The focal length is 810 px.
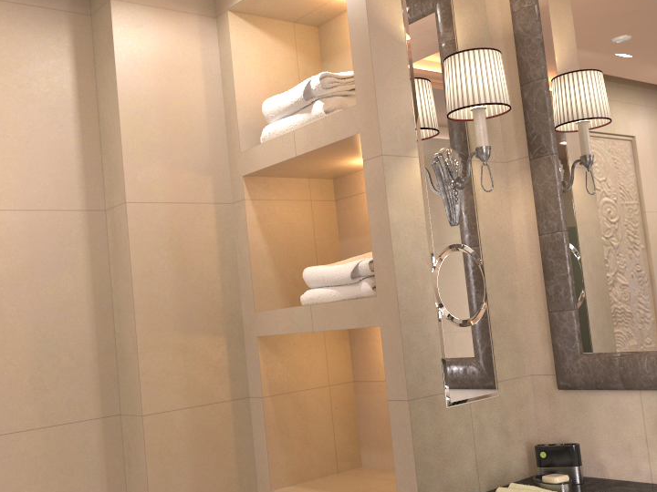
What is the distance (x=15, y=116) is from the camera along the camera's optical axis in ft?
8.11

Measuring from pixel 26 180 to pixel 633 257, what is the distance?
1.75 meters

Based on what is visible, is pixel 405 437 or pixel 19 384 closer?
pixel 405 437

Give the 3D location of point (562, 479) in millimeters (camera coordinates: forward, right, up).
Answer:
(2034, 595, -595)

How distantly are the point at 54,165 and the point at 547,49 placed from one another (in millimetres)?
1514

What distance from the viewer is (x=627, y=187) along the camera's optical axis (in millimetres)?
2071

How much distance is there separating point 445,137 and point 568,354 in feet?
2.29

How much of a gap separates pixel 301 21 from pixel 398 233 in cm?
111

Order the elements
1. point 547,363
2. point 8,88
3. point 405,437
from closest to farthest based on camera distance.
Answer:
point 405,437 → point 547,363 → point 8,88

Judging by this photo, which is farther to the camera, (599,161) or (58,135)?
(58,135)

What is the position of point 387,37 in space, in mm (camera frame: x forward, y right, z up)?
(2182, 160, 566)

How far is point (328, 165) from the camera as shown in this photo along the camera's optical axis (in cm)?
261

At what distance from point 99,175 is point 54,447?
0.84 metres

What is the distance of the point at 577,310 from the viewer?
2.20 metres

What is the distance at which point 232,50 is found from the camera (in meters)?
2.70

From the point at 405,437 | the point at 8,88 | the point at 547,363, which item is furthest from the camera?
the point at 8,88

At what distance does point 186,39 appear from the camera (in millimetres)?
2687

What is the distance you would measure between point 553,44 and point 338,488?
4.82ft

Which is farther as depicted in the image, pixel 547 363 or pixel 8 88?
pixel 8 88

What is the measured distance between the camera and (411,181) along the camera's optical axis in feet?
7.12

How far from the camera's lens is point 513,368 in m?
2.32

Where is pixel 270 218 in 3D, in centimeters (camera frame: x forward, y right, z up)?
(270, -19, 9)

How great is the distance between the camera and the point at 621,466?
2131 millimetres
